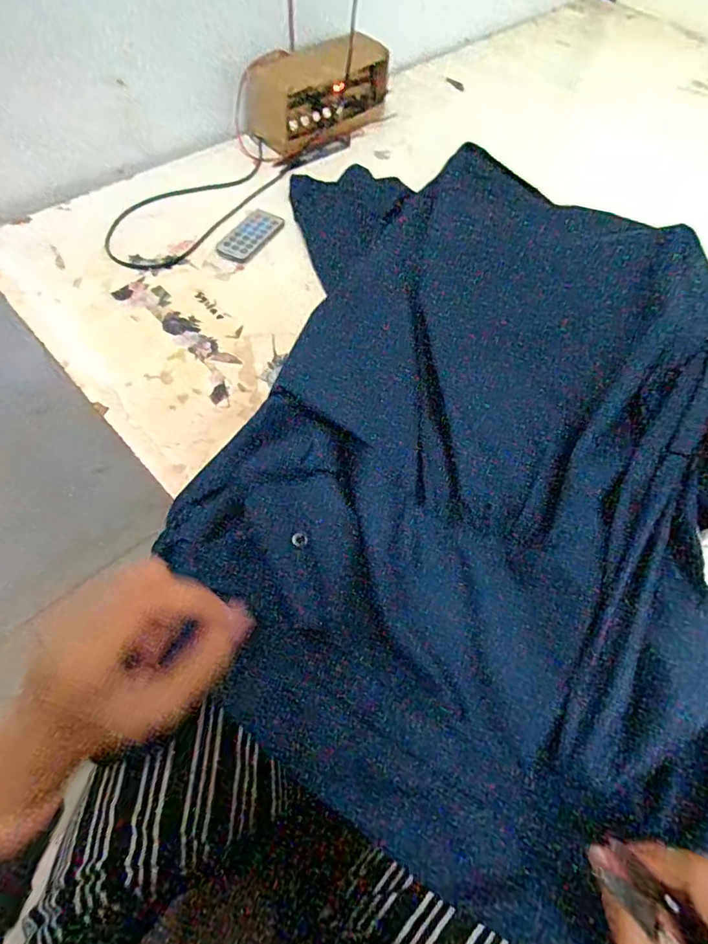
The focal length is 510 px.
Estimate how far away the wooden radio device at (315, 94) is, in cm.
66.4
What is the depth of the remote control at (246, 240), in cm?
57.4
